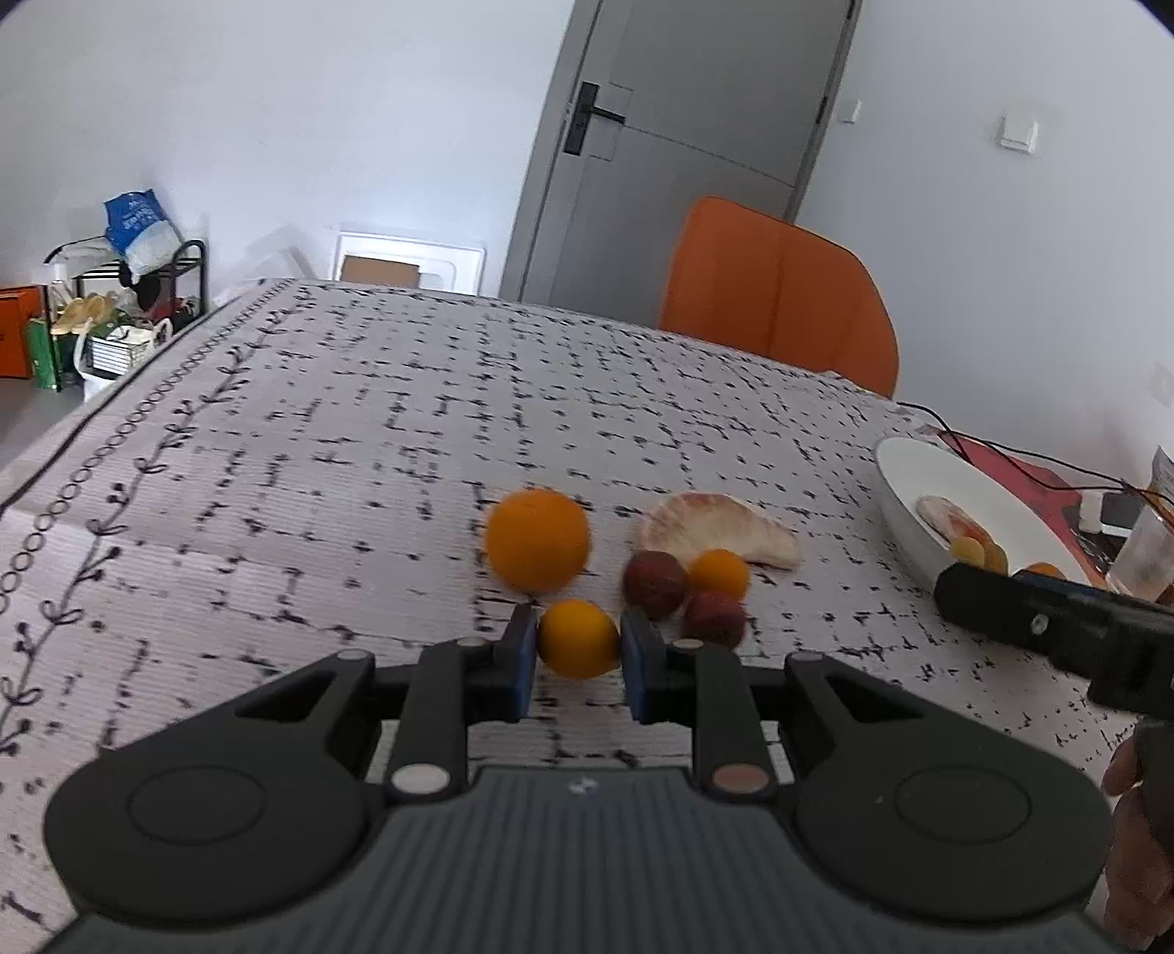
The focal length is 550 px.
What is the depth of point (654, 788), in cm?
5.8
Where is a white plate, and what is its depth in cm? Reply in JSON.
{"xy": [915, 468], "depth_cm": 34.1}
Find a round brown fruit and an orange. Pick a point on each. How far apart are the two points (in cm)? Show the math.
Round brown fruit: pixel (654, 577), depth ≈ 19.2 cm
Orange: pixel (536, 534), depth ≈ 18.2 cm
Difference in the image plane ≈ 4.4 cm
Depth difference = 19.2 - 18.2 = 1.0 cm
Straight-line distance = √(difference in the image plane² + depth difference²) = √(4.4² + 1.0²) = 4.5 cm
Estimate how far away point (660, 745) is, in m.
0.155
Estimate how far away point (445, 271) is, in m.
1.518
